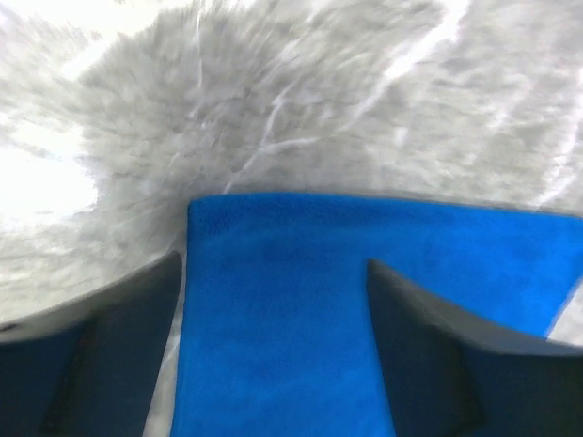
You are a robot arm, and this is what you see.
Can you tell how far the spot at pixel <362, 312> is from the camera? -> From where the picture was taken, the spot at pixel <362, 312> is about 23 centimetres away.
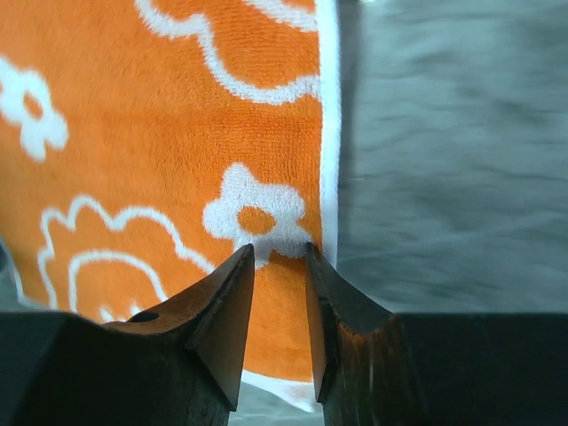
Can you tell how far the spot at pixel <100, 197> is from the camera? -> From where the picture was taken, the spot at pixel <100, 197> is about 19 centimetres away.
